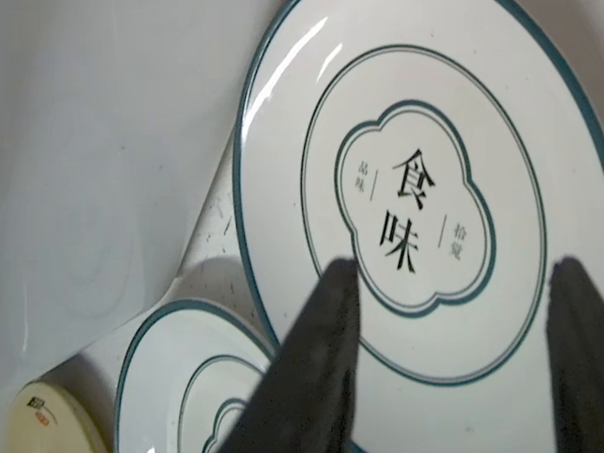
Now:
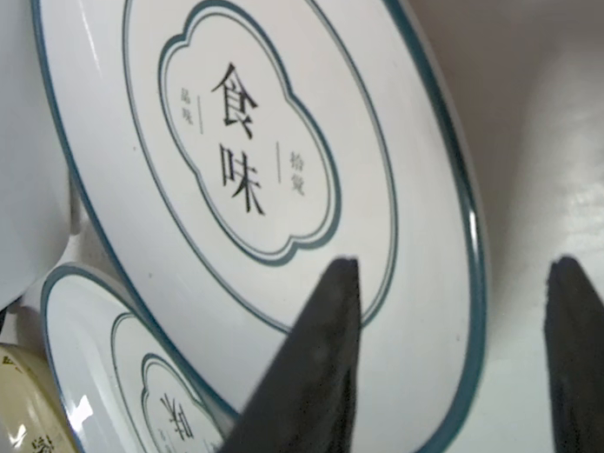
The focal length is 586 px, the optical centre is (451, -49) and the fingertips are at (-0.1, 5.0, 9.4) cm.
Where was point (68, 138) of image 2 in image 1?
[239, 186]
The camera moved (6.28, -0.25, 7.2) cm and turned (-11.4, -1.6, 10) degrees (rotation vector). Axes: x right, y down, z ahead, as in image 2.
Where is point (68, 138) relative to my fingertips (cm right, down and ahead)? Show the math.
Same point in image 1: (239, 186)
Lens distortion: small
Corrected for the turn = (239, 186) rotated by (11.4, 1.6, -10) degrees = (301, 87)
Disparity in x = 301 - 68 = 233 px
Pixels from centre = 301 - 451 = -150 px
Depth = (focal length * move right - pixels from centre * move ahead) / disparity = (586 * 6.28 - (-150) * 7.2) / 233 = (3680.08 - (-1080)) / 233 = 4760.08 / 233 = 20.4 cm
Right of the camera ~ -13.4 cm
Down from the camera ~ 6.1 cm
From the fingertips = (right, down, depth) - fingertips = (-13.4, 6.1, 20.4) - (-0.1, 5.0, 9.4) = (-13.3, 1.1, 11.0) cm
Between the fingers? no
